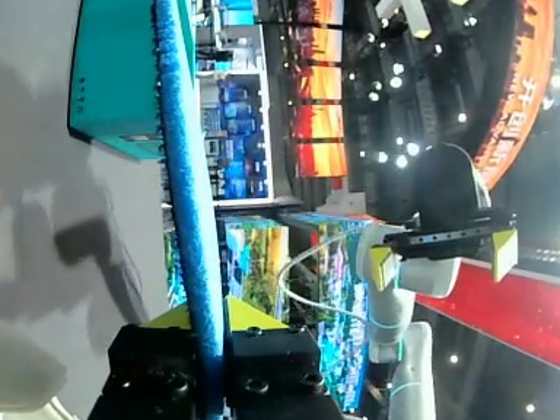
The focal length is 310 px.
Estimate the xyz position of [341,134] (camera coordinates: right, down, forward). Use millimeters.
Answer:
(1446, -1678, 6828)

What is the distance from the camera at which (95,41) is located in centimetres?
30.9

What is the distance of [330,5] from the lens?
20.811 feet

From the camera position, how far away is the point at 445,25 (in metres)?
4.023

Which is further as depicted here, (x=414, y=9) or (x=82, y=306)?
(x=414, y=9)

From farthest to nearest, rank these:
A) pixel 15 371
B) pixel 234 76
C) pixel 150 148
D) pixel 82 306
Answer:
pixel 234 76 > pixel 150 148 > pixel 82 306 > pixel 15 371

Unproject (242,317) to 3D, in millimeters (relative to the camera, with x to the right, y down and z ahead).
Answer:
(-11, 33, 91)

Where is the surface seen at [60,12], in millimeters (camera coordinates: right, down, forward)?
(-262, -244, 249)

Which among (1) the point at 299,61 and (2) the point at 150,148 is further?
(1) the point at 299,61

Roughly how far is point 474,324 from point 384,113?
4.483 meters

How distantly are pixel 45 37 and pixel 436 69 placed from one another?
18.830 feet

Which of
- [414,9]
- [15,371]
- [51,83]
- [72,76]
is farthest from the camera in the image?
[414,9]

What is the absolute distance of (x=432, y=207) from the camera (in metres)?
0.277

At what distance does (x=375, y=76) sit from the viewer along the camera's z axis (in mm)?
6193

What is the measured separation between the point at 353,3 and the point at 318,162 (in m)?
3.985

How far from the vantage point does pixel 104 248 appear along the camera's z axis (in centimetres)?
43.6

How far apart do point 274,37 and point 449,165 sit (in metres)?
7.258

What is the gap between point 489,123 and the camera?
12.235 ft

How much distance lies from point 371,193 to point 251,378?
6859 mm

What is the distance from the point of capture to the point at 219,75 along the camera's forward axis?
6.277 meters

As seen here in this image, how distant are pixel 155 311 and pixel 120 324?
272 millimetres

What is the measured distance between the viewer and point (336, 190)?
6923 millimetres
